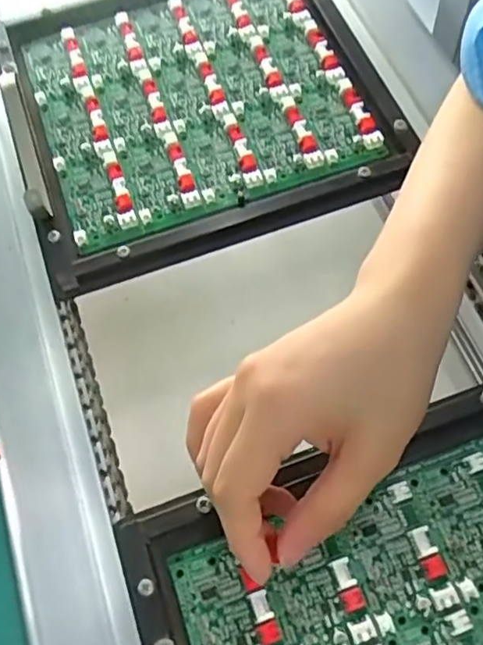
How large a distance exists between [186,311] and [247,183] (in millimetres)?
112

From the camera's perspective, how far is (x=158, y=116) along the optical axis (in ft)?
1.208

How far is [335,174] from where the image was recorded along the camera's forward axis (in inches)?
14.01

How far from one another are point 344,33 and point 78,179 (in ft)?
0.591

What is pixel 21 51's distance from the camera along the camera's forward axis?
0.386m

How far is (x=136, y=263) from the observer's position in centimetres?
33.8

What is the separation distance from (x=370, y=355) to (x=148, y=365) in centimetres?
23.3

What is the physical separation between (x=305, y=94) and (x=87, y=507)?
0.263 m

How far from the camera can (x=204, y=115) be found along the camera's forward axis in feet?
1.209

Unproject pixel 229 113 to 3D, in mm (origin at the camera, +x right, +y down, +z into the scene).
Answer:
(-7, -123, 364)

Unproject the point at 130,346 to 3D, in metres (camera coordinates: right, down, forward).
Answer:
(-0.077, 0.017, 0.427)

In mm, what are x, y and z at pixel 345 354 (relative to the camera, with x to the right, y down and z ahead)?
(38, 12, 222)

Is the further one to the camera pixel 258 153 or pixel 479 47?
pixel 258 153

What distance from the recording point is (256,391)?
21.4 cm

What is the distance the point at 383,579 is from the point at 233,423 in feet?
0.385

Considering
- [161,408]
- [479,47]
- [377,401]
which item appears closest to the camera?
[377,401]

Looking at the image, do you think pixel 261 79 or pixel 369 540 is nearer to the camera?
pixel 369 540

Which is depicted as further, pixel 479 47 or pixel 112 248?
pixel 112 248

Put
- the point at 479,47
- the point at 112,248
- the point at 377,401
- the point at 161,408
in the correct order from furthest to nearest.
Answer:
the point at 161,408
the point at 112,248
the point at 479,47
the point at 377,401

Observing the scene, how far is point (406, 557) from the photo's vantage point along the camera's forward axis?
0.277 meters

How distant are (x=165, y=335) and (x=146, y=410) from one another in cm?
5.4

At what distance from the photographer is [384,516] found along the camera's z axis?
285mm

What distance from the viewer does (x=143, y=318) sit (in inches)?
16.79
